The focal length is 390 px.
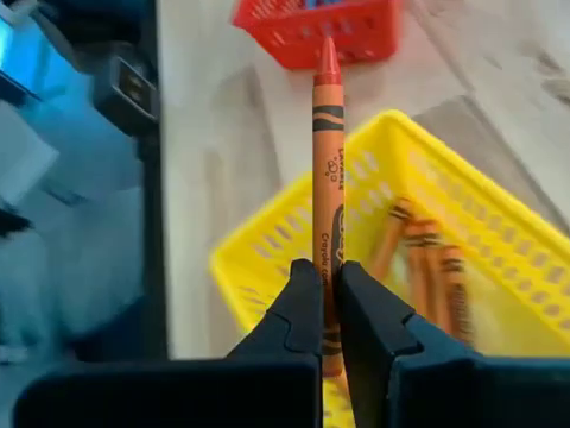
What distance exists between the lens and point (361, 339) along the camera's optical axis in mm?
75

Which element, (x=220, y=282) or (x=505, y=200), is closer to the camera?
(x=505, y=200)

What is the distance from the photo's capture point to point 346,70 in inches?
10.98

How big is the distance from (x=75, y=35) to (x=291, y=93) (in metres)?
1.241

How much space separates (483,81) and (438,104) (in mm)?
29

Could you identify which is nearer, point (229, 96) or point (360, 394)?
point (360, 394)

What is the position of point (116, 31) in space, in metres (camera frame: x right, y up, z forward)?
(-0.507, 0.551, 1.177)

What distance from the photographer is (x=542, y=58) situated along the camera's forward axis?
0.720 feet

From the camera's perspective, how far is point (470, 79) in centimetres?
23.4

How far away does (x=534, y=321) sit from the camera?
0.164 m

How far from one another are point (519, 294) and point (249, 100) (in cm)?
23.2

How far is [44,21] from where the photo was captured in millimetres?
1199

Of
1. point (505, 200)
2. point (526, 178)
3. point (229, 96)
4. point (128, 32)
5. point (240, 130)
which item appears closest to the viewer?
point (505, 200)

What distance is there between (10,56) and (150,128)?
269.4 cm

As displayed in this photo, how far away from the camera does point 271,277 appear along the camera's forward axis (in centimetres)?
20.5

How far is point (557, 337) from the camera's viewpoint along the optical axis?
0.517ft

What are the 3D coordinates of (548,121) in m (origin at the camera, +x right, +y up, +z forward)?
(0.144, 0.050, 0.202)

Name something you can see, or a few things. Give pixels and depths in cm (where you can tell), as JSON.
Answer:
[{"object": "reddish-orange crayon", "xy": [324, 155]}, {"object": "yellow basket", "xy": [270, 257], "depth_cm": 19.7}]
